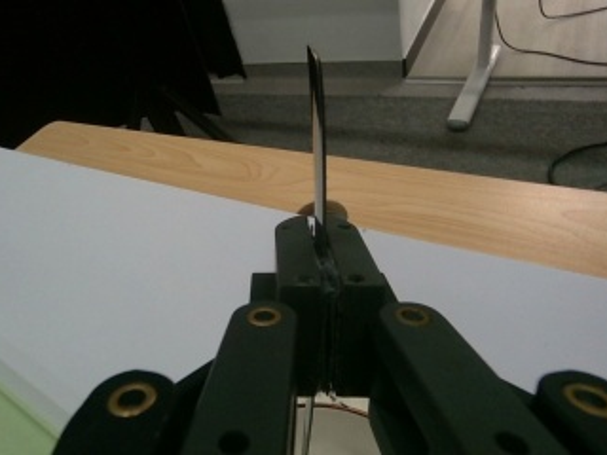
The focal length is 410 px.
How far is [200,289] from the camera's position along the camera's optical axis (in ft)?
1.067

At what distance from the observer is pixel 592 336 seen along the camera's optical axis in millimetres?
240

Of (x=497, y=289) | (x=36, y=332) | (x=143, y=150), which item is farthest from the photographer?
(x=143, y=150)

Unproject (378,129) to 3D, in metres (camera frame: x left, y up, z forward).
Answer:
(-0.268, 0.353, 1.509)

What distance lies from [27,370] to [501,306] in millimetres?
346

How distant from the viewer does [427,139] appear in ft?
4.639

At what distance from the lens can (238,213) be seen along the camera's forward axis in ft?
1.233

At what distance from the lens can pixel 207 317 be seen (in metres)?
0.306

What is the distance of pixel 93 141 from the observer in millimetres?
582

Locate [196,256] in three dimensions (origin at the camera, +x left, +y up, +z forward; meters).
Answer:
(0.093, -0.025, 0.351)

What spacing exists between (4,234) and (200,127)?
1.191 m

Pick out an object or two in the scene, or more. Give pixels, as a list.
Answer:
- thin handle [315, 143]

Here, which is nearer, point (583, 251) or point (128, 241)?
point (583, 251)

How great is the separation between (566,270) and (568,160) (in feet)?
3.675

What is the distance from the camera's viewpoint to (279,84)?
6.300 ft

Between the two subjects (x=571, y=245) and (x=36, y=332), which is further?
(x=36, y=332)

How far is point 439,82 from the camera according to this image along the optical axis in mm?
1617

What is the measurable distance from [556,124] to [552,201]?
1.200 m
